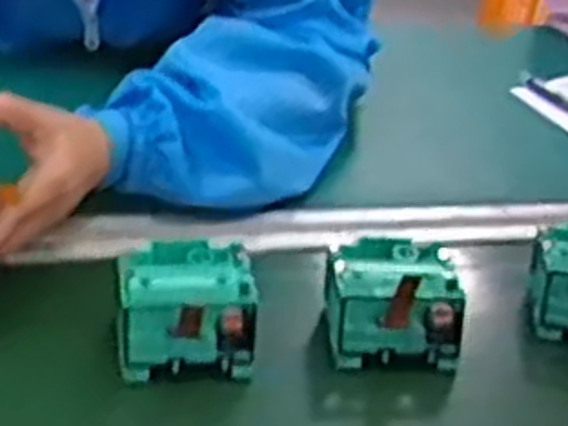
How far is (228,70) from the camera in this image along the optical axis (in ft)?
2.580

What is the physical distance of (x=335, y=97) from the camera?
83.6 cm

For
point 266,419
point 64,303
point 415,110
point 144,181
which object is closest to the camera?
point 266,419

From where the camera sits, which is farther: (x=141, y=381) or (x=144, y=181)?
(x=144, y=181)

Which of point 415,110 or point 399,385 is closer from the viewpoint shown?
point 399,385

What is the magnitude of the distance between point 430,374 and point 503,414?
4.5 centimetres

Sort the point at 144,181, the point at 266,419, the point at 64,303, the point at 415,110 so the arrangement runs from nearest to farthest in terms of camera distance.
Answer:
the point at 266,419 → the point at 64,303 → the point at 144,181 → the point at 415,110

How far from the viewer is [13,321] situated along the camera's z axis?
0.677 m

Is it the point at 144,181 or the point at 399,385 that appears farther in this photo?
the point at 144,181

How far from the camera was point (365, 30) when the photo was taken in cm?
83.7

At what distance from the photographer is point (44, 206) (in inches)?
26.62

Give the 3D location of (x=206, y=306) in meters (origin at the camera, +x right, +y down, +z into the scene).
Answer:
(-0.042, 0.050, 0.654)

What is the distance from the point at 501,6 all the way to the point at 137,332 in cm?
177.0

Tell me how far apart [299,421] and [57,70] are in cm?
43.5

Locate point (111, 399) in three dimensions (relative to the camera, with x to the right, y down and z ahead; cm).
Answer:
(-9.0, 9.8, 64.1)

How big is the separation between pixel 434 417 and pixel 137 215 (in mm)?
226

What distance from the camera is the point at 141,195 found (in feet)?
2.517

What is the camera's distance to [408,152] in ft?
2.872

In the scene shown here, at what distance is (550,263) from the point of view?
71.8 centimetres

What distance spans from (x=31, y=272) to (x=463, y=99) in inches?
13.95

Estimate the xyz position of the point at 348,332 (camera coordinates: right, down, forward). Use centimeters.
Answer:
(3.6, 6.7, 68.3)

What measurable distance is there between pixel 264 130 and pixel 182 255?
130 millimetres

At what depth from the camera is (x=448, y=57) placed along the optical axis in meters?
0.902
